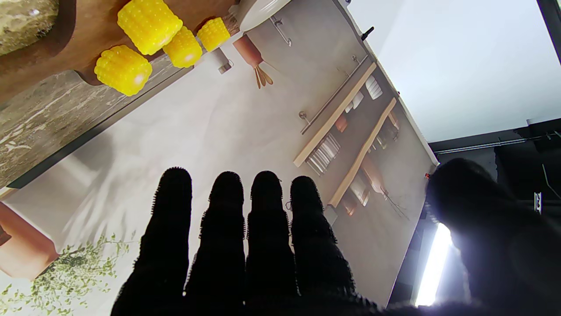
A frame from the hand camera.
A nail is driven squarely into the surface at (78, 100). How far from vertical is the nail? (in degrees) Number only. 0
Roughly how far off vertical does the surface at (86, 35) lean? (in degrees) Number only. 88
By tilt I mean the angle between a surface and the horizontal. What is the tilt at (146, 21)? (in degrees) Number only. 73
